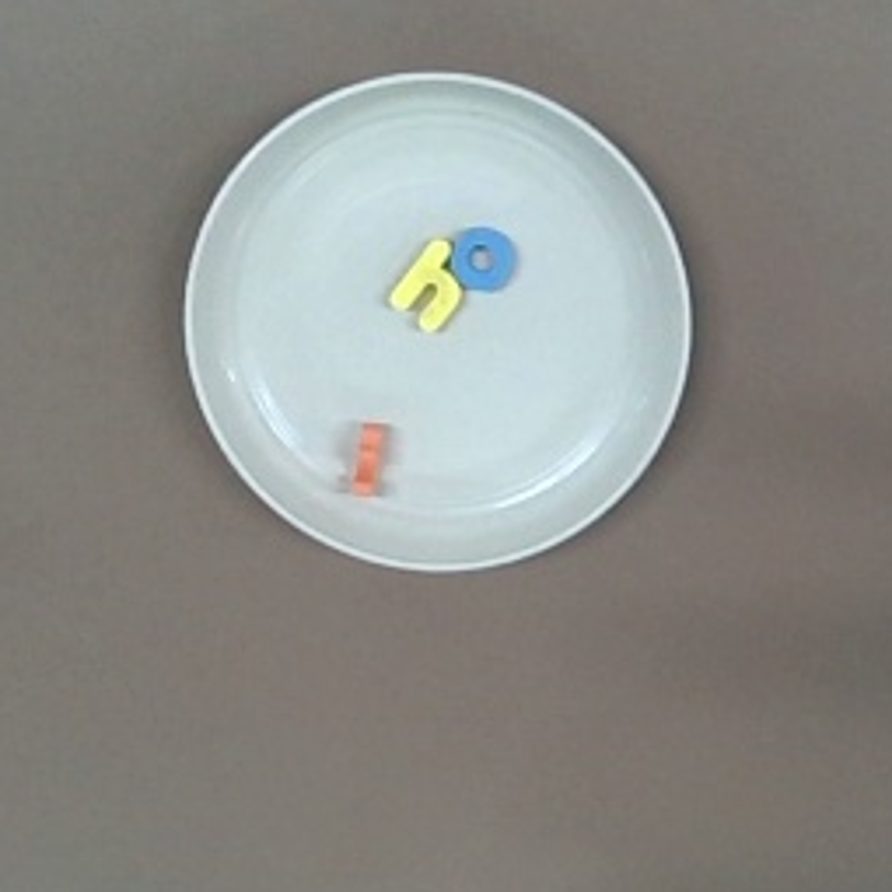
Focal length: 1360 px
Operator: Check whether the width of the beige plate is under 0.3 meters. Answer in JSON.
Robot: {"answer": true}
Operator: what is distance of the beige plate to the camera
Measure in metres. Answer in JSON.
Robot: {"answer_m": 0.562}
